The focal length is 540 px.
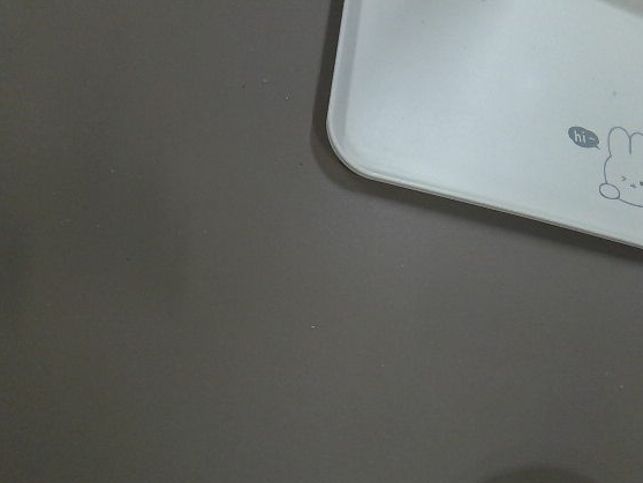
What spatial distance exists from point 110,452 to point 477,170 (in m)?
0.282

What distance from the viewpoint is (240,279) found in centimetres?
30.5

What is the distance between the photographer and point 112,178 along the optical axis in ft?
0.968

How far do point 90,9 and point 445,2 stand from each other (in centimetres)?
24.5

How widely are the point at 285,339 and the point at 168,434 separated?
7.9cm

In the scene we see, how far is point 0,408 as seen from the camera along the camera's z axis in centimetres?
25.5

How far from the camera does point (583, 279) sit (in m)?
0.380

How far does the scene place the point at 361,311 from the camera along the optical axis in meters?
0.323

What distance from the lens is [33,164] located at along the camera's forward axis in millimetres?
284

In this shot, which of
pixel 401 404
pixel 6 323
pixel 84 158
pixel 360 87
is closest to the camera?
pixel 6 323

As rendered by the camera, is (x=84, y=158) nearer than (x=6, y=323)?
No

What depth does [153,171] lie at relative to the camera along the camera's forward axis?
0.303 metres

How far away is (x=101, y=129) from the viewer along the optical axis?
29.9cm

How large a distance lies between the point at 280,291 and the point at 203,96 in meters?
0.126

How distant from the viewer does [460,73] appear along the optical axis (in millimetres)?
385

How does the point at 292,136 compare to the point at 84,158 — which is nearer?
the point at 84,158

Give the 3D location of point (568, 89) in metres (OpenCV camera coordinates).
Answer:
(0.190, -0.117, 0.414)

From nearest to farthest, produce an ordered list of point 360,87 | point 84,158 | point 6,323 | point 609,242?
point 6,323 → point 84,158 → point 360,87 → point 609,242

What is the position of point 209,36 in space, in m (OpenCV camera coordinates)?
(-0.070, -0.127, 0.332)

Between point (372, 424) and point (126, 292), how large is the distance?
0.517 ft

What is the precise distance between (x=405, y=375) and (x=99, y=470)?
17.4 centimetres

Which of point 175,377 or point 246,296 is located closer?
point 175,377

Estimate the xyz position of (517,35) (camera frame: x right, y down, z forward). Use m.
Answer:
(0.150, -0.157, 0.411)
